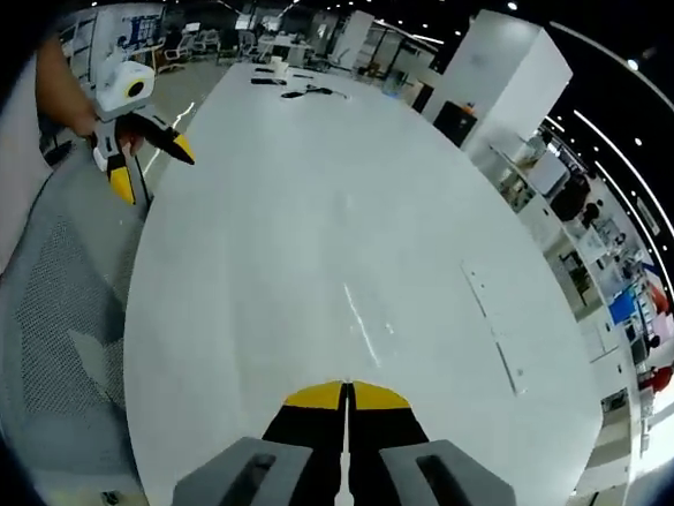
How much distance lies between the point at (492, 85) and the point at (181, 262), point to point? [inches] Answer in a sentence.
A straight line from the point at (492, 85) to the point at (181, 262) would be 117.8 in long.
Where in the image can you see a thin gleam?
(362, 322)
